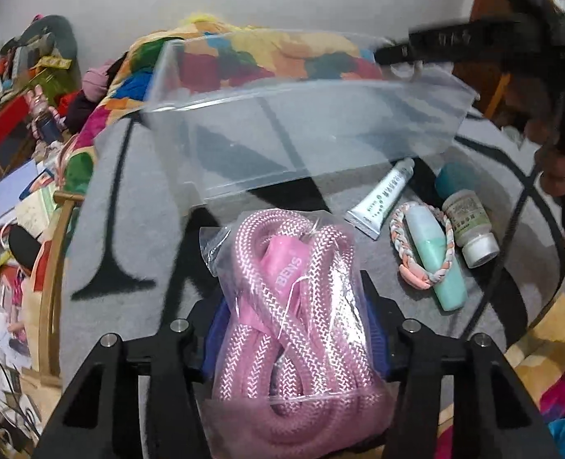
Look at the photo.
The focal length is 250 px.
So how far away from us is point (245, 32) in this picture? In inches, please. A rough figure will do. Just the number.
8
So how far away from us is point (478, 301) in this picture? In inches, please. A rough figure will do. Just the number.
5
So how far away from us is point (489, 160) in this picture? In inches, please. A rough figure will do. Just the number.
8
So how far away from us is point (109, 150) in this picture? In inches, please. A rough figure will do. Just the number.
8
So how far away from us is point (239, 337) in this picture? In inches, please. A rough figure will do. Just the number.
3
